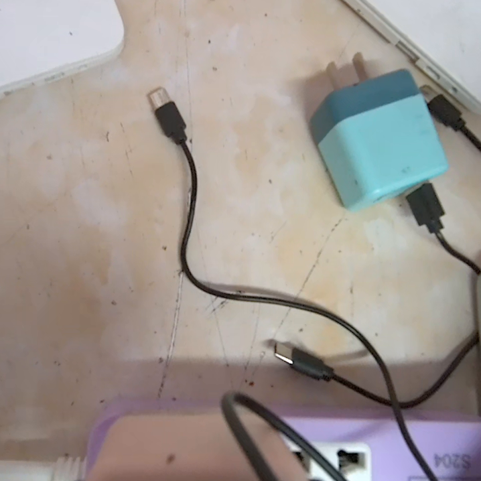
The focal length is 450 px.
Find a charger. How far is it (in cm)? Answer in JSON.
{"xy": [372, 122], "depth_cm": 18.0}
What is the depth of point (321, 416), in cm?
16.0
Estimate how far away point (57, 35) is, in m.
0.18
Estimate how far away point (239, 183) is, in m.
0.20
